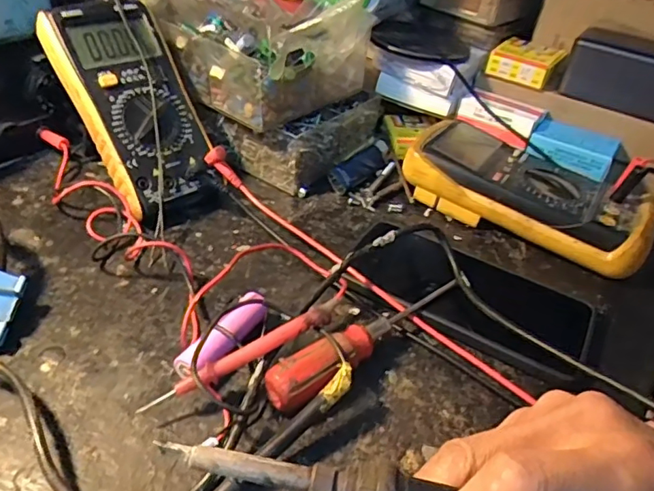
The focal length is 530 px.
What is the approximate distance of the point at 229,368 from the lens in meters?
0.277

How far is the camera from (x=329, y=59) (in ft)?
1.425

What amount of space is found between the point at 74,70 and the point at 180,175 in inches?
4.15

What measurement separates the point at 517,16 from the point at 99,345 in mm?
461

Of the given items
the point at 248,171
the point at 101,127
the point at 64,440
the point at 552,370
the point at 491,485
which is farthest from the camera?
the point at 248,171

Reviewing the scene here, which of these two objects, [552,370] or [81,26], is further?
[81,26]

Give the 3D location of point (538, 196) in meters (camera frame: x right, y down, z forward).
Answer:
(0.160, -0.037, 0.406)

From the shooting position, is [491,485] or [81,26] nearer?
[491,485]

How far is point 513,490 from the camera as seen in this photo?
16.2 centimetres

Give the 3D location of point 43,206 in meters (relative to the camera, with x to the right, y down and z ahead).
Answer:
(-0.221, -0.030, 0.410)

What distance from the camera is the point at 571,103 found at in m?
0.469

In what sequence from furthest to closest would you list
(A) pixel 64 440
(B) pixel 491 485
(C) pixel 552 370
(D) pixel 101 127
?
(D) pixel 101 127 > (C) pixel 552 370 > (A) pixel 64 440 > (B) pixel 491 485

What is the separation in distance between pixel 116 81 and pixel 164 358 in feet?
0.709

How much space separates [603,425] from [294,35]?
0.369 metres

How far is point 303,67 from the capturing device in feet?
1.359

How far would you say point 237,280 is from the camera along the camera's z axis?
364 millimetres

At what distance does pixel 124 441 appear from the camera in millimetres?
262

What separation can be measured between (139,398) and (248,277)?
11.4cm

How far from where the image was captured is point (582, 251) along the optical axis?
0.388 meters

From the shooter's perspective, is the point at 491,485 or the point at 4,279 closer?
the point at 491,485

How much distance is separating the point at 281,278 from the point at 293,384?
0.111 m

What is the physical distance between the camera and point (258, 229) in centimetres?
40.6

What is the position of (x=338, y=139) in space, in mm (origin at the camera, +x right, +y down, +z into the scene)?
(10, -94, 471)
